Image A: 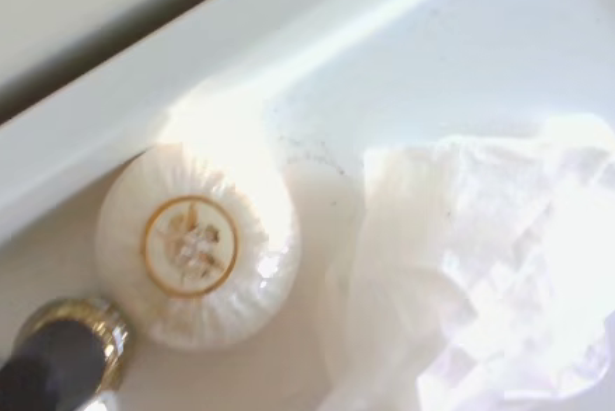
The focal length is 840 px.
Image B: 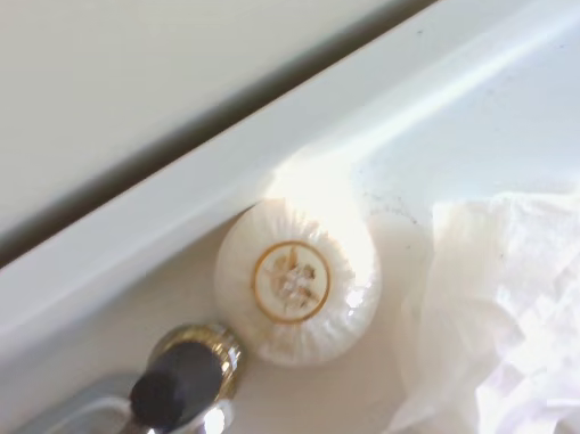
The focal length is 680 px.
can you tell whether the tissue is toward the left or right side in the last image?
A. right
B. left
A.
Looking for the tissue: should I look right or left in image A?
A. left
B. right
B.
